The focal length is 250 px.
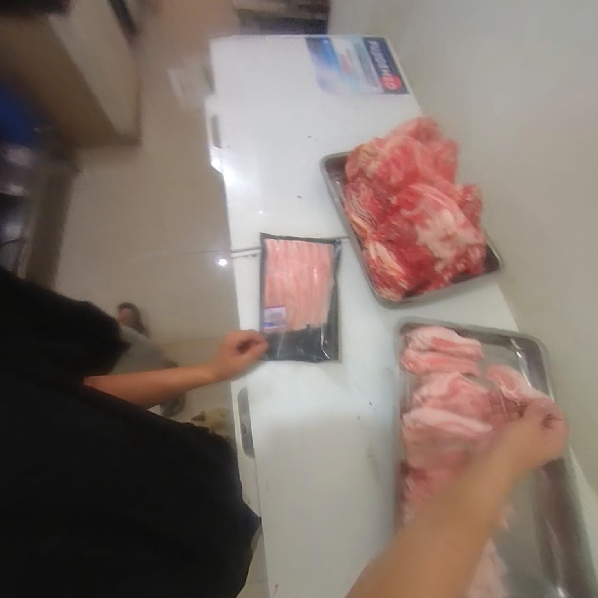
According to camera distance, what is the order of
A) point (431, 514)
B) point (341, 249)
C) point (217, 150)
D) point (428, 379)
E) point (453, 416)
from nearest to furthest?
point (431, 514) → point (453, 416) → point (428, 379) → point (341, 249) → point (217, 150)

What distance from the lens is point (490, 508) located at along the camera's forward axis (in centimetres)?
31.7

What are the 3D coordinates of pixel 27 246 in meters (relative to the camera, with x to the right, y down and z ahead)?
(-1.513, -0.290, 1.400)

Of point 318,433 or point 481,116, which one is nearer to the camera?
point 318,433

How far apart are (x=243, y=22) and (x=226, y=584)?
9.240 ft

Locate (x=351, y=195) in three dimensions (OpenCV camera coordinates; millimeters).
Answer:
(132, -263, 639)

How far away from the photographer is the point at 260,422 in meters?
0.521

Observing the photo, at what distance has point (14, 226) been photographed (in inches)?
50.18

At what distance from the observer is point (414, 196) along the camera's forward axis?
49.0 cm

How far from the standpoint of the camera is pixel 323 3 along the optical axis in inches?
56.07

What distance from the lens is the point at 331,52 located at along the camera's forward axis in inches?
34.91

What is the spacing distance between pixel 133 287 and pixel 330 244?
192.5 cm

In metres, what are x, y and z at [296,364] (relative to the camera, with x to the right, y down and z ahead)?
(-0.006, 0.141, 0.547)

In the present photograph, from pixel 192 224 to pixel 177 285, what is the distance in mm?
555

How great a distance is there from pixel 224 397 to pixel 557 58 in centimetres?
129.9

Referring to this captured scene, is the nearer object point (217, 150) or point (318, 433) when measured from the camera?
point (318, 433)

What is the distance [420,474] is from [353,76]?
3.771ft

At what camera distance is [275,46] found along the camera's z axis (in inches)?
36.67

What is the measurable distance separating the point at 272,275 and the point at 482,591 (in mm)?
668

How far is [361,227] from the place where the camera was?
0.631 metres

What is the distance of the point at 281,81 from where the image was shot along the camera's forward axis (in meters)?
1.077

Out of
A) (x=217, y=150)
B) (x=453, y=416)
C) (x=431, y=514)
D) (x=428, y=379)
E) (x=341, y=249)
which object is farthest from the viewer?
(x=217, y=150)

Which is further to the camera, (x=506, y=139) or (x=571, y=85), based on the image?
(x=506, y=139)
